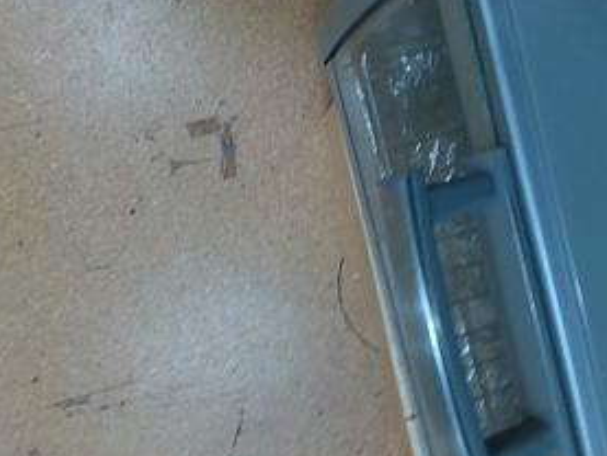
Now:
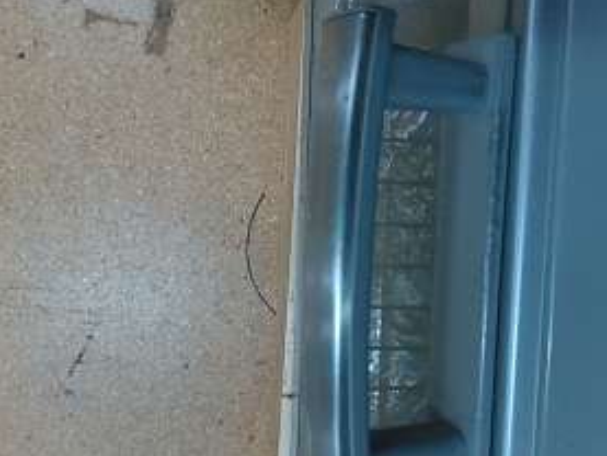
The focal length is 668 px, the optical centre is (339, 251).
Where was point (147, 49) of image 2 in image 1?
[223, 175]
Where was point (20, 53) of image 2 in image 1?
[131, 210]
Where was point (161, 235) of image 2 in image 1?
[273, 316]
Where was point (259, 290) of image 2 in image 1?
[361, 335]
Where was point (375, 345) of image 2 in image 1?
[468, 358]
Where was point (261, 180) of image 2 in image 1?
[338, 248]
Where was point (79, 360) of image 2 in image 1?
[239, 432]
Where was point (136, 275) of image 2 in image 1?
[263, 352]
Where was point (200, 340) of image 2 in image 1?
[326, 390]
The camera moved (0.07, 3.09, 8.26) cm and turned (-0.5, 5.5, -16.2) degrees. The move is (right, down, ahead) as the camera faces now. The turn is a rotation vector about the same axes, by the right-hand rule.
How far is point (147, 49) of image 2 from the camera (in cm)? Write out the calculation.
Same point in image 1: (223, 175)
Lens distortion: small
With the camera's turn undone = (223, 175) rotated by (0.5, -5.5, 16.2) degrees = (184, 128)
Shift in y = 128 - 49 = 79 px
Pixels from centre = 128 - 251 = -123 px
Depth = (focal length * move down - pixels from centre * move ahead) / shift = (668 * 3.09 - (-123) * 8.26) / 79 = (2064.12 - (-1015.98)) / 79 = 3080.1 / 79 = 39.0 cm
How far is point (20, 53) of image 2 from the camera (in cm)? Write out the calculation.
Same point in image 1: (131, 210)
Lens distortion: small
With the camera's turn undone = (131, 210) rotated by (0.5, -5.5, 16.2) degrees = (80, 135)
Shift in y = 135 - 53 = 82 px
Pixels from centre = 135 - 251 = -116 px
Depth = (focal length * move down - pixels from centre * move ahead) / shift = (668 * 3.09 - (-116) * 8.26) / 82 = (2064.12 - (-958.16)) / 82 = 3022.28 / 82 = 36.9 cm
